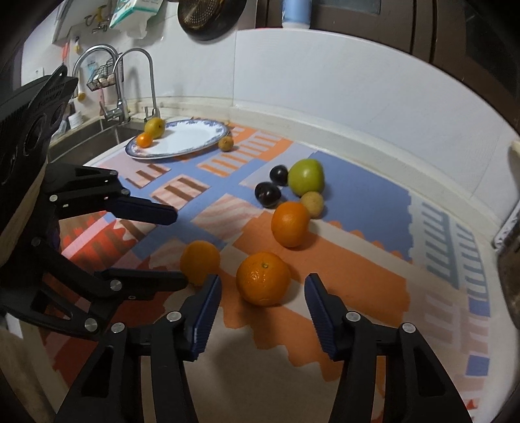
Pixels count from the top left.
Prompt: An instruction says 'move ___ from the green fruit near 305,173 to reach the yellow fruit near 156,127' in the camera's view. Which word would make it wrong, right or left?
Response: right

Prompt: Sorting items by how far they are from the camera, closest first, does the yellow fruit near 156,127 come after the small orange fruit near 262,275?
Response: yes

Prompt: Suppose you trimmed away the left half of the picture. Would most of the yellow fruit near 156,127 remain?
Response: no

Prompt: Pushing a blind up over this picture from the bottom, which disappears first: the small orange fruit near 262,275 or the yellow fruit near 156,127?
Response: the small orange fruit

